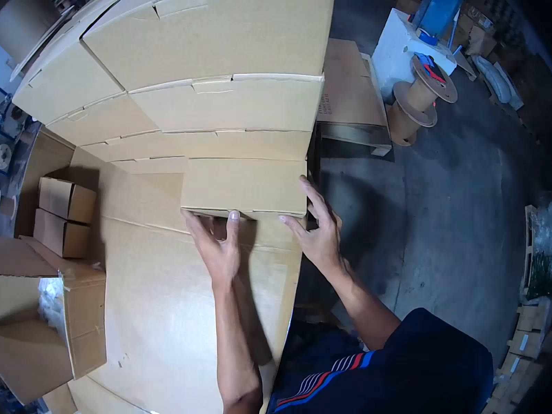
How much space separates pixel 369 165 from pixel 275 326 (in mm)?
1218

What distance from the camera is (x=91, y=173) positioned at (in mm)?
461

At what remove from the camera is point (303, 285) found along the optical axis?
1.357m

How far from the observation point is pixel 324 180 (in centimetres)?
128.4

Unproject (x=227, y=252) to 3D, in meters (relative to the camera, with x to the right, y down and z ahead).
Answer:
(-0.077, 0.074, 0.333)

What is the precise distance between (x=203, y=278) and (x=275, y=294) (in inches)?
6.10

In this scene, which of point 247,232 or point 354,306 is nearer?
point 354,306

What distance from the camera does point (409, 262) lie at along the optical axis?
1195 mm

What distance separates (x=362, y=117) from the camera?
105.5 centimetres

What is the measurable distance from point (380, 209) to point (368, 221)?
121 millimetres

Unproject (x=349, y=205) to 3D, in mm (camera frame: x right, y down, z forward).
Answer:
(448, -12, 1244)

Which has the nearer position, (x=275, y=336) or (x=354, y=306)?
(x=354, y=306)

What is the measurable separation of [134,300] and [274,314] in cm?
33.5

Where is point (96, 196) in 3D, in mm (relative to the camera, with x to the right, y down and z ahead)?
(-501, -32, 440)

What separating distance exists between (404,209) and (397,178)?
0.220 m

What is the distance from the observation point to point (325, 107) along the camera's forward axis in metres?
1.037

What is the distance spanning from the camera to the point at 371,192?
4.167ft

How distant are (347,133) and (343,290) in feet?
3.226

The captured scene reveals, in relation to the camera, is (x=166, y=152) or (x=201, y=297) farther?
(x=201, y=297)

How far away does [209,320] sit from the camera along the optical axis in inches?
15.51

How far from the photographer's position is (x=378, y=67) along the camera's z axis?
1.292 m
